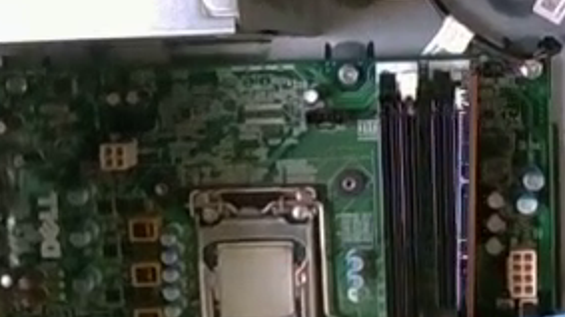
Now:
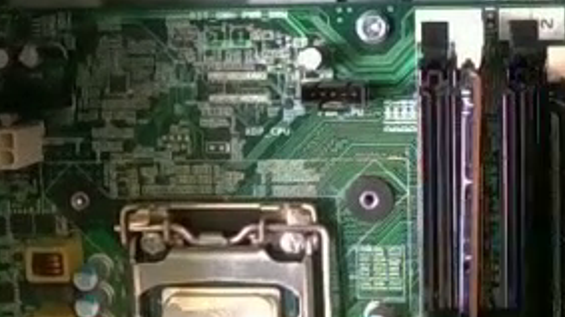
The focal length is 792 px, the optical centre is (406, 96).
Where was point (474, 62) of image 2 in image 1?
[412, 97]
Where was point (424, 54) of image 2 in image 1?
[381, 92]
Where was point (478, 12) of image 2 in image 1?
[415, 64]
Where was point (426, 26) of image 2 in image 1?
[382, 75]
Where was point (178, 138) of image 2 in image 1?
[225, 147]
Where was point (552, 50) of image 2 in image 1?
[458, 89]
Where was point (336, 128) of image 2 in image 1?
[327, 139]
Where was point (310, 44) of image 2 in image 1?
[309, 86]
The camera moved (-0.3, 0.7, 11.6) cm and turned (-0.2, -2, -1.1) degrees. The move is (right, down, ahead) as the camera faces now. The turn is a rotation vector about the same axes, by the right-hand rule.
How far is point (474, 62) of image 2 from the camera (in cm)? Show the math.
Match in image 1: (412, 97)
Lens distortion: small
Without the rotation = (412, 97) rotated by (0.2, 2, 1.1) degrees = (440, 95)
Shift in x = 440 - 474 = -34 px
Pixels from centre = 440 - 406 = 34 px
Depth = (focal length · move right - pixels from centre · move ahead) / shift = (792 · (-0.3) - 34 · 11.6) / (-34) = (-237.6 - 394.4) / (-34) = -632 / (-34) = 18.6 cm
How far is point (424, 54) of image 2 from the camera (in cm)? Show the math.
Match in image 1: (381, 92)
Lens distortion: small
Without the rotation = (381, 92) rotated by (0.2, 2, 1.1) degrees = (409, 89)
Shift in y = 89 - 54 = 35 px
Pixels from centre = 89 - 96 = -7 px
Depth = (focal length · move down - pixels from centre · move ahead) / shift = (792 · 0.7 - (-7) · 11.6) / 35 = (554.4 - (-81.2)) / 35 = 635.6 / 35 = 18.2 cm
